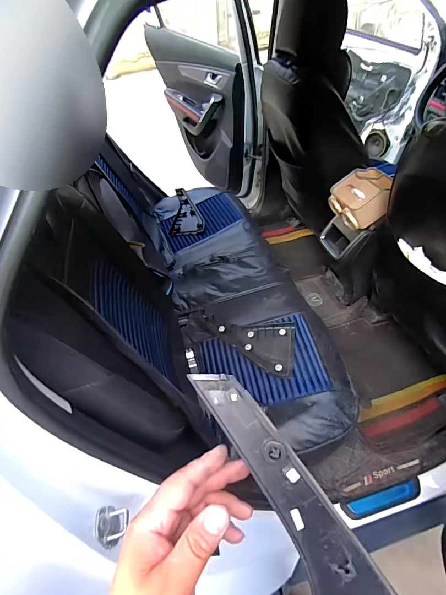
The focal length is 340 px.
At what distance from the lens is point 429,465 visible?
929 millimetres

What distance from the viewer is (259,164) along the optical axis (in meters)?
1.709

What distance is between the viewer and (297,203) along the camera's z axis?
1440 mm

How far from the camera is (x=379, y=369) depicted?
1.207 m

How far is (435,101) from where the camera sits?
1.497 meters

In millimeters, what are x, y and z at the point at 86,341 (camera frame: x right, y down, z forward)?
(-190, 61, 468)

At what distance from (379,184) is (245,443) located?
3.354ft

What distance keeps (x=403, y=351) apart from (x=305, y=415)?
0.621 m

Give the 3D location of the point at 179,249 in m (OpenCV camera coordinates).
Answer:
(-0.171, -0.191, 1.333)

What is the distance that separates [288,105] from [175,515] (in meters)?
1.174

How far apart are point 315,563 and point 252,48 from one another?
159.5cm

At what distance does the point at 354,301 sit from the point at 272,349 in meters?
0.575

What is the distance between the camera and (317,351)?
0.911 m

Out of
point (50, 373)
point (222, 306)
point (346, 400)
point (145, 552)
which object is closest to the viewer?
point (145, 552)

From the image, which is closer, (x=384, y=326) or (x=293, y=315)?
(x=293, y=315)

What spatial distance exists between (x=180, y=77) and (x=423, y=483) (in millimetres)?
1871

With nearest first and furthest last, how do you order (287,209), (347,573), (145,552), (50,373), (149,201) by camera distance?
(145,552) → (347,573) → (50,373) → (149,201) → (287,209)

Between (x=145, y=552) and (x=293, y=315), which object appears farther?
(x=293, y=315)

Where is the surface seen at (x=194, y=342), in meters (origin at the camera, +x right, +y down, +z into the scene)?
(-0.090, 0.141, 1.046)

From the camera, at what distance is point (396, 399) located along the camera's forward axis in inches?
44.30

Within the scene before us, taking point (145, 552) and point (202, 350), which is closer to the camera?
point (145, 552)

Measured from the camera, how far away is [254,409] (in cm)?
29.6

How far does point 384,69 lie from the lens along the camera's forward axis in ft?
5.789
